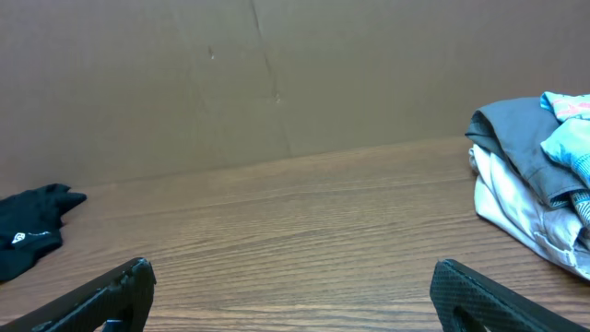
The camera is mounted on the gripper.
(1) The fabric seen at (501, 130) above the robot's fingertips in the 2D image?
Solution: yes
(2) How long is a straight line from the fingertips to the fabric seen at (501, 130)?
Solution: 37.4 cm
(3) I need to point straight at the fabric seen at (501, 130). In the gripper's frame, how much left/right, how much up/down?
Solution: 25.1 cm right / 4.0 cm down
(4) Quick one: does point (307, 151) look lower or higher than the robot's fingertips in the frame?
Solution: higher
